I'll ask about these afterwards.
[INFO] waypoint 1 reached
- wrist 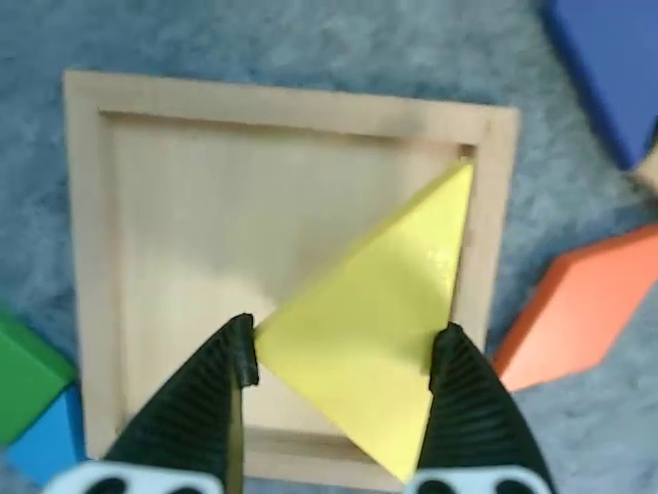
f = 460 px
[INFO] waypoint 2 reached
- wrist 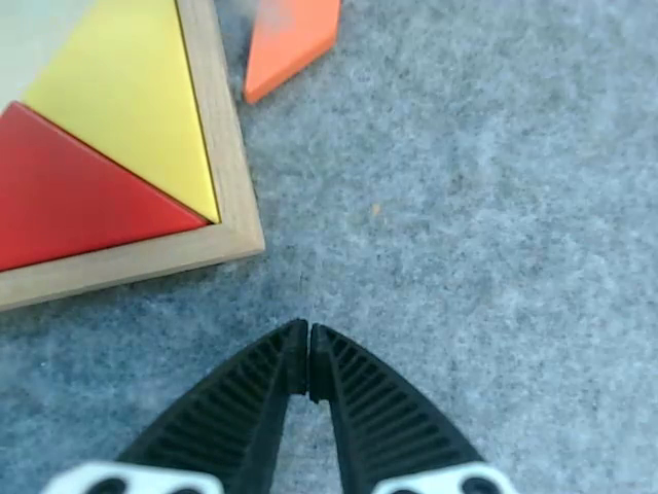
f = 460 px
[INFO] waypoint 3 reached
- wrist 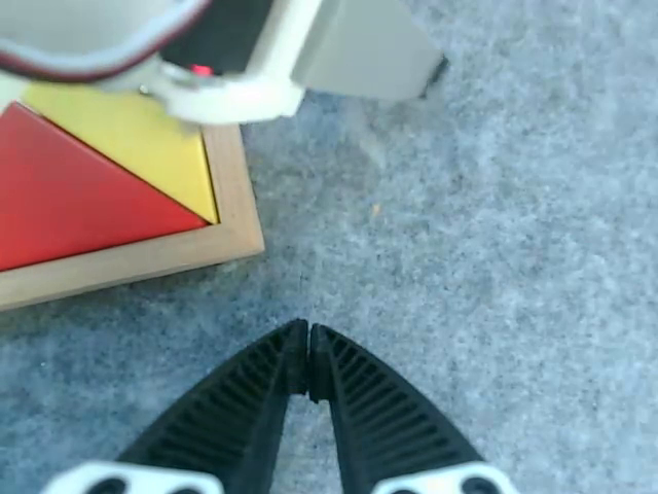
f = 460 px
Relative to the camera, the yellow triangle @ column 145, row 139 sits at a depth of 13.4 cm.
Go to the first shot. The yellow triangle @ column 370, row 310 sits 10.8 cm from the camera.
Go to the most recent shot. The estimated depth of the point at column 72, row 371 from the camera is 13.4 cm.
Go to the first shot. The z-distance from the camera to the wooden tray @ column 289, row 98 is 12.4 cm.
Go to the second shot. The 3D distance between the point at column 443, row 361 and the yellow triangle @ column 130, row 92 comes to 12.1 cm.
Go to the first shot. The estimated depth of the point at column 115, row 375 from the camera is 14.5 cm.
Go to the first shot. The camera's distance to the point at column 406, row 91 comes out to 13.0 cm.
